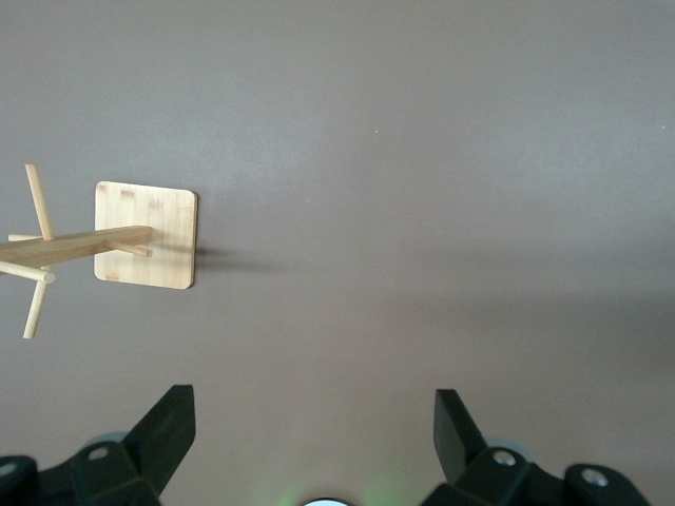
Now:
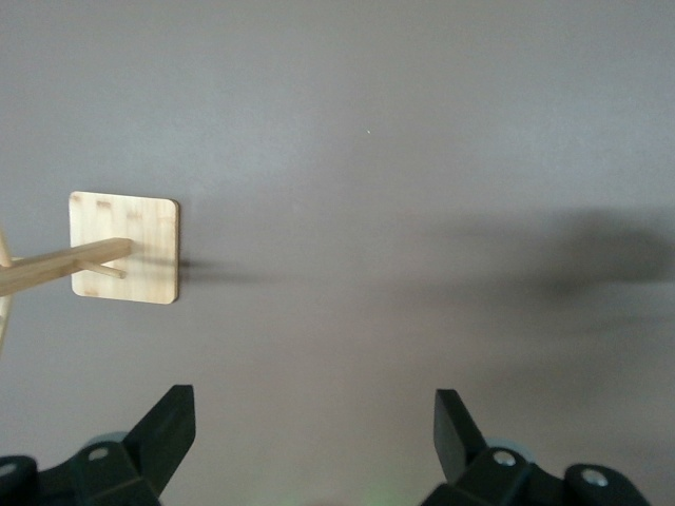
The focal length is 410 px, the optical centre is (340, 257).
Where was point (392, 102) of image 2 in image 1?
[399, 105]
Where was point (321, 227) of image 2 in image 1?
[330, 219]
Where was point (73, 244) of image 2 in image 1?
[98, 229]
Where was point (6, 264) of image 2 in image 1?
[48, 237]
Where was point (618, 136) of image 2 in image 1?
[608, 140]
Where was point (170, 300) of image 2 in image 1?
[186, 286]
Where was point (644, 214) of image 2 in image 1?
[633, 213]
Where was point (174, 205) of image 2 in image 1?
[193, 195]
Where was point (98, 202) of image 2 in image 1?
[122, 192]
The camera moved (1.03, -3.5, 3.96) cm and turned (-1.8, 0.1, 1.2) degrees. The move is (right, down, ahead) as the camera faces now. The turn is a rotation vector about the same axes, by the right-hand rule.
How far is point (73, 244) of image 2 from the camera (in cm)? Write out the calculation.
Same point in image 1: (98, 229)
Lens distortion: small
Without the rotation = (98, 229) rotated by (1.8, -0.1, -1.2) degrees = (96, 221)
Disparity in x = 96 - 73 = 23 px
Pixels from centre = 96 - 340 = -244 px
Depth = (focal length * move right - pixels from centre * move ahead) / disparity = (410 * 1.03 - (-244) * 3.96) / 23 = (422.3 - (-966.24)) / 23 = 1388.54 / 23 = 60.4 cm
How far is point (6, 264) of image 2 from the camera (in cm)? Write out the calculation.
Same point in image 1: (48, 237)
Lens distortion: small
Without the rotation = (48, 237) rotated by (1.8, -0.1, -1.2) degrees = (46, 230)
Disparity in x = 46 - 6 = 40 px
Pixels from centre = 46 - 340 = -294 px
Depth = (focal length * move right - pixels from centre * move ahead) / disparity = (410 * 1.03 - (-294) * 3.96) / 40 = (422.3 - (-1164.24)) / 40 = 1586.54 / 40 = 39.7 cm
